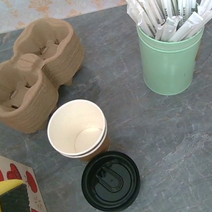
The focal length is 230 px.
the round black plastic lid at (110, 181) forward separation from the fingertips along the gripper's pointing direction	0.203 m.
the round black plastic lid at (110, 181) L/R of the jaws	Left.
